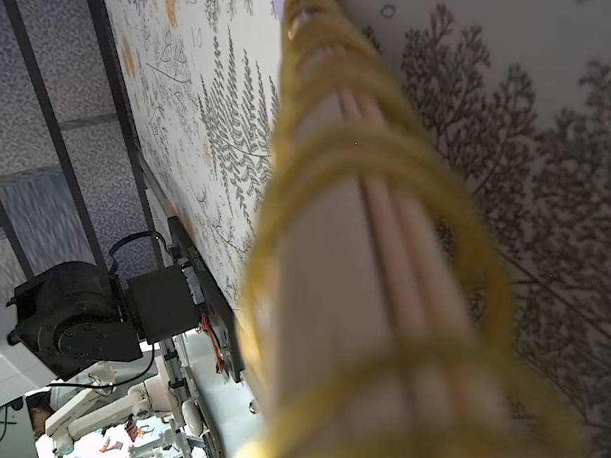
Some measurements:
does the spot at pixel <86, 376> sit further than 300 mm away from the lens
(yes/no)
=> Yes
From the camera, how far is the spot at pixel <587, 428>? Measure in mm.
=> 87 mm
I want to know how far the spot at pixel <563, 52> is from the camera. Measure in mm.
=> 75 mm
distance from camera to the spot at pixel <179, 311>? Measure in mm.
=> 444 mm
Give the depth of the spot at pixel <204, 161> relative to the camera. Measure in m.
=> 0.324 m
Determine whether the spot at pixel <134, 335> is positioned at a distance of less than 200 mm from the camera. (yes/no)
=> No
